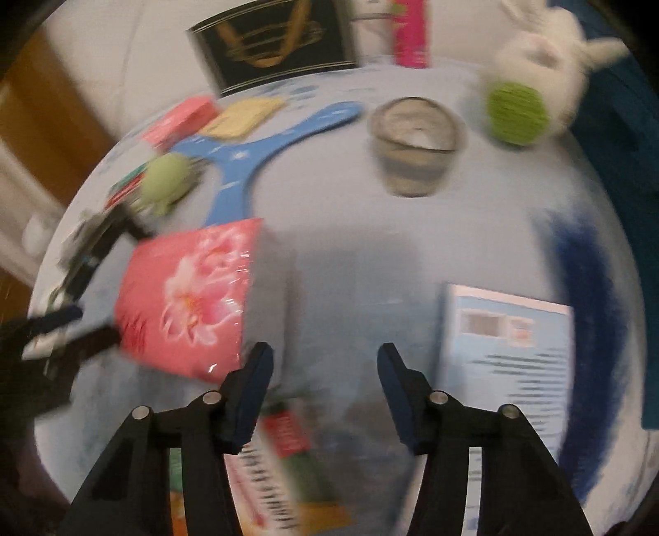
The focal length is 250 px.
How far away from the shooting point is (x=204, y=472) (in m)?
0.04

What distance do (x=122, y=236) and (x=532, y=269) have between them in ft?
1.44

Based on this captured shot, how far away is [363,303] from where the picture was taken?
0.16 metres

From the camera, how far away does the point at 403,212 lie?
0.610 feet

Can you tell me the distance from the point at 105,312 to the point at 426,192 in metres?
0.35

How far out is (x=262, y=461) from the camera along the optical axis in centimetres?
11.3

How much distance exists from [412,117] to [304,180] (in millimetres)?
121

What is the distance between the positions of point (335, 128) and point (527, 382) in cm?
29.1

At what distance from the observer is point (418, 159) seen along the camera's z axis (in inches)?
6.39

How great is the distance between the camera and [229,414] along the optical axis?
70 mm

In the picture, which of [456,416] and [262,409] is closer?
[456,416]

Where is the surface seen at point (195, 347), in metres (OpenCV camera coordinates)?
(-0.065, 0.033, 0.114)

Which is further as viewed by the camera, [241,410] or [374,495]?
[374,495]

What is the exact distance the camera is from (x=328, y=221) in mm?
194

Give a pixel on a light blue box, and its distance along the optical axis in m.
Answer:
[508,342], 0.114 m

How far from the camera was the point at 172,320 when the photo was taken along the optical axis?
0.401 feet

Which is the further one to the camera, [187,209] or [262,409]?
[187,209]

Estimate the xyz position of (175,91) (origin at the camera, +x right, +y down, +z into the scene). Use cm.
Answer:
(-39.7, -50.8, 45.0)
